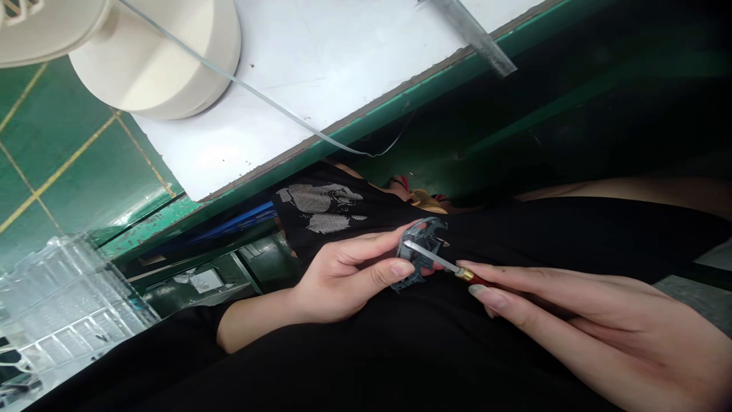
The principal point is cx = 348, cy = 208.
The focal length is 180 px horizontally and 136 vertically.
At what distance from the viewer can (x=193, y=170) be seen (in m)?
0.248

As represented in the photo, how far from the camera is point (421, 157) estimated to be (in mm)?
852

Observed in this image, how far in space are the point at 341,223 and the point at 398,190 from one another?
16.30 inches

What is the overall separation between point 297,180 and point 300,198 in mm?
58

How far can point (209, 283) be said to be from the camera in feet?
4.427

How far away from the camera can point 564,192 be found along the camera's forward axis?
1.274 ft

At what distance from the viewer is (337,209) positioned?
373 millimetres

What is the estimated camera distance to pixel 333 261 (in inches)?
6.53

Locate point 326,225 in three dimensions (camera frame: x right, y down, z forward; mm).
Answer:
(-43, 46, 359)

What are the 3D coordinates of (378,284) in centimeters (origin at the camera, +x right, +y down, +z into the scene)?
(2.6, 8.5, 15.1)

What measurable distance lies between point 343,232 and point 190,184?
0.260 m

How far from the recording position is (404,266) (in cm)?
14.4

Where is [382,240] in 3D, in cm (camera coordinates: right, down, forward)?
(3.1, 3.8, 16.0)

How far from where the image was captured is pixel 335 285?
155 millimetres

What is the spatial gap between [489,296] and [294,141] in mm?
264

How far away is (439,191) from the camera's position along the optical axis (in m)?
0.874
